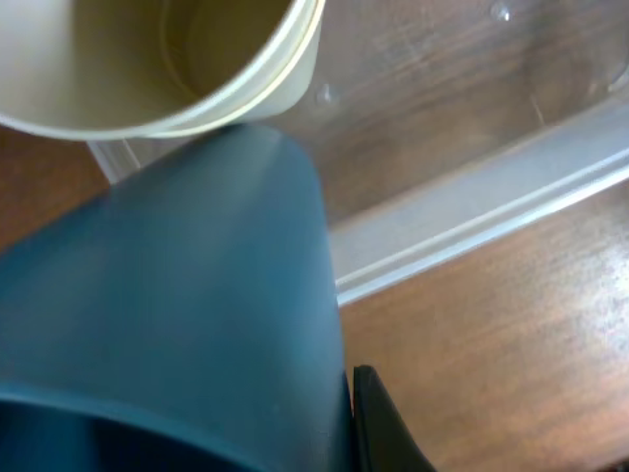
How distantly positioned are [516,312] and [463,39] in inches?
7.51

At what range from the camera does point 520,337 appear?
301 mm

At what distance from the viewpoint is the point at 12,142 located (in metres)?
0.29

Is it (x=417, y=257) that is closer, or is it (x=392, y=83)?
(x=417, y=257)

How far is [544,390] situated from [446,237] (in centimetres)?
20.2

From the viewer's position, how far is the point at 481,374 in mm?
309

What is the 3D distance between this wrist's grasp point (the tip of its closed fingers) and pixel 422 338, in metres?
0.23

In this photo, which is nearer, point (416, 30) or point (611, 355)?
point (416, 30)

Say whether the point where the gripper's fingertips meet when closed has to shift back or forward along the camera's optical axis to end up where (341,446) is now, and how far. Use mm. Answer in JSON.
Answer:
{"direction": "back", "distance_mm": 30}

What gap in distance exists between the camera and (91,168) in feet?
0.95

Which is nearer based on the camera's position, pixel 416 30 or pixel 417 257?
pixel 417 257

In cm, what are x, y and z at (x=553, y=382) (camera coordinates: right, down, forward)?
(18.3, 11.2, 30.8)

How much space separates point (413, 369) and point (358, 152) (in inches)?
6.43

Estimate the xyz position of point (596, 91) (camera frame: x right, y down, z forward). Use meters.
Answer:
(0.183, -0.094, 0.259)

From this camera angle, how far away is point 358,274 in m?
0.20

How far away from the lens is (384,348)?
0.31 m

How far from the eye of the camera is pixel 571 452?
321mm

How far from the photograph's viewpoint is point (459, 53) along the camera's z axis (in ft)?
0.85

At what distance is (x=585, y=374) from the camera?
12.01 inches

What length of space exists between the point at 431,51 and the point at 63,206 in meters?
0.26

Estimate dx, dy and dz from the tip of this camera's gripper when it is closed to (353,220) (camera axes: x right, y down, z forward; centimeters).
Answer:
(2.0, -4.4, 19.3)

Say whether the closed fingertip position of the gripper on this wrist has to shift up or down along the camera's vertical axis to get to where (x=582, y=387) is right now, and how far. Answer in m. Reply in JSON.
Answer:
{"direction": "down", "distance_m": 0.083}

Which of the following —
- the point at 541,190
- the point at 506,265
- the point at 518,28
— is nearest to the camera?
the point at 541,190

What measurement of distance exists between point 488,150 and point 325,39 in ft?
0.41

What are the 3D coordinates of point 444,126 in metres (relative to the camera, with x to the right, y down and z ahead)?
(0.085, -0.071, 0.271)

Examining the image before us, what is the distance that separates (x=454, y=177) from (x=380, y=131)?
0.06m

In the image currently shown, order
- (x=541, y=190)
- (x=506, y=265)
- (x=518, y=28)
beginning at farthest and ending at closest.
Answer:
(x=506, y=265) → (x=518, y=28) → (x=541, y=190)
